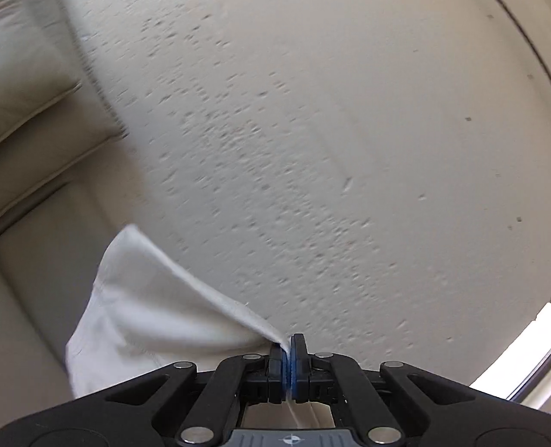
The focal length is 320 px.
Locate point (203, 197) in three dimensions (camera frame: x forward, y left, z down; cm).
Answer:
(77.2, 17.5, -6.5)

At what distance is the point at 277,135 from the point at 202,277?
40.2 cm

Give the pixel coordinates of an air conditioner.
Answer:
(535, 45)

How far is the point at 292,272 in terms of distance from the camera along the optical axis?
78.6 centimetres

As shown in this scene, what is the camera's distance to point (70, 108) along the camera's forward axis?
59.1 centimetres

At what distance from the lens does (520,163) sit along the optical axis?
2.821 ft

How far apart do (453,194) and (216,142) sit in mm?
670

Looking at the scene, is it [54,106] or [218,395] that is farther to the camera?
[54,106]

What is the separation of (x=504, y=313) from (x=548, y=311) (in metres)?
0.36

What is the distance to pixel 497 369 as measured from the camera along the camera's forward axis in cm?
91.6

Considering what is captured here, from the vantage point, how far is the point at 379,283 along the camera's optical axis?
31.69 inches

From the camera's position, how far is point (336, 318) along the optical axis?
0.79m

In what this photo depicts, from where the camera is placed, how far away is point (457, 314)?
2.713 ft

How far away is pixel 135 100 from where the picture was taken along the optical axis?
76.0cm

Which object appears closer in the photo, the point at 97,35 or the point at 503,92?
the point at 97,35

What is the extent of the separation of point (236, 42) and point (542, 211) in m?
1.17

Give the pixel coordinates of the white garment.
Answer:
[147,307]

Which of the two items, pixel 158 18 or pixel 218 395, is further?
pixel 158 18

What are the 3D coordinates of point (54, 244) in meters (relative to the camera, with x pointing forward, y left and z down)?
(0.599, 0.503, 0.030)
